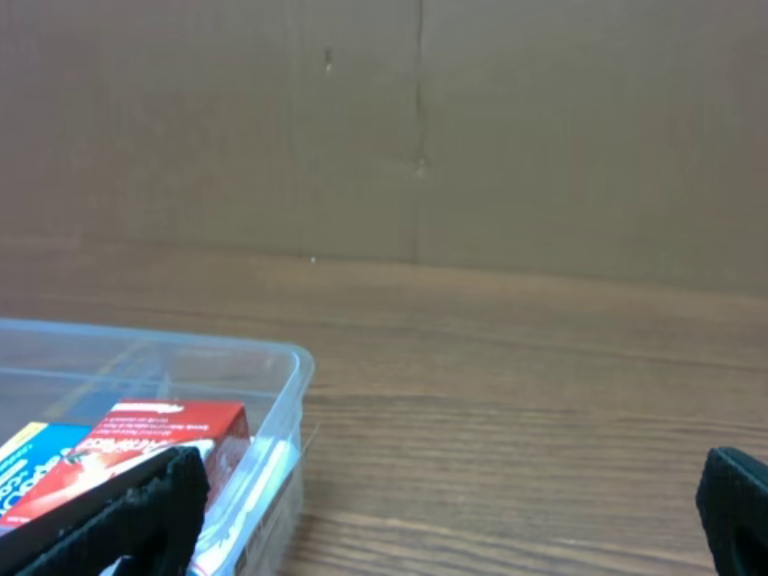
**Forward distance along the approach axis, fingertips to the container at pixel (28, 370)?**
18.5 cm

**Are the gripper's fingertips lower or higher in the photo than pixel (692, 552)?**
higher

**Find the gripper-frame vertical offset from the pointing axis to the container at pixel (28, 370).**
down by 10.3 cm

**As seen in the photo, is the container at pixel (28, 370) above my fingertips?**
yes

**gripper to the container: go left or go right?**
left

